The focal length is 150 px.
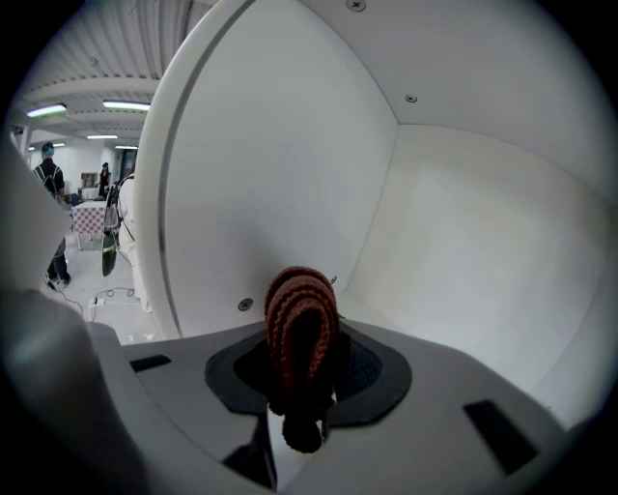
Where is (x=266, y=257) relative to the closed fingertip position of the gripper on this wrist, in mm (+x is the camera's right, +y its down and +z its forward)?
(-29, -44, 9)

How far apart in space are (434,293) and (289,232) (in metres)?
0.204

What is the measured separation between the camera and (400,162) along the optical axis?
0.184 meters

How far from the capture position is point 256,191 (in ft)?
0.299

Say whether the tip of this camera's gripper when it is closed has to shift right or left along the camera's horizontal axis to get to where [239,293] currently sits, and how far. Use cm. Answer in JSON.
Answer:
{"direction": "left", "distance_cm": 5.1}

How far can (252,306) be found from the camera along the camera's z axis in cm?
12.5

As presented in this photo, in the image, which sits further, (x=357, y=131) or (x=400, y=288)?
(x=400, y=288)

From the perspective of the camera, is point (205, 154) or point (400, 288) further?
point (400, 288)

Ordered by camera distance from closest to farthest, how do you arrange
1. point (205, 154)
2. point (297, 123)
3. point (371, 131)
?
point (205, 154) → point (297, 123) → point (371, 131)

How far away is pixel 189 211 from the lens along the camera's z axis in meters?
0.069

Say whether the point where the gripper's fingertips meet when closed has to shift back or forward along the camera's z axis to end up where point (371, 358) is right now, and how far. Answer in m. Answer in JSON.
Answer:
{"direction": "back", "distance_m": 0.051}

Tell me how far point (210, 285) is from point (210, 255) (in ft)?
0.079

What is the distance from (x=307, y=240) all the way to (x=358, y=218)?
0.290 ft

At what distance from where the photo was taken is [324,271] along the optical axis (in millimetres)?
181

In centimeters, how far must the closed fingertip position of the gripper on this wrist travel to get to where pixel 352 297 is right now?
15.9

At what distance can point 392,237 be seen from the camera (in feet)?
0.658

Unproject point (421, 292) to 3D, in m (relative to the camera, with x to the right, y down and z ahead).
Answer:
(0.156, 0.065, 0.171)

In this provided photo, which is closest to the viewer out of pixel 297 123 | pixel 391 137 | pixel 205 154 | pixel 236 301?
pixel 205 154

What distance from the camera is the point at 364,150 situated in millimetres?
145

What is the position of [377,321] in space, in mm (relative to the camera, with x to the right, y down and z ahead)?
(100, 113, 194)

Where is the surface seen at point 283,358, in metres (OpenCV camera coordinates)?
(-0.014, 0.057, 0.063)

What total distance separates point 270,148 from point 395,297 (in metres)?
0.237

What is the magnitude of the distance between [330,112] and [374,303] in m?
0.254

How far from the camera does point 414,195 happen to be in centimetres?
17.5

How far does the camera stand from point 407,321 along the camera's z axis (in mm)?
180

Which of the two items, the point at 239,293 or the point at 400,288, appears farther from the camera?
the point at 400,288

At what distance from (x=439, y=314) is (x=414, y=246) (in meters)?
0.103
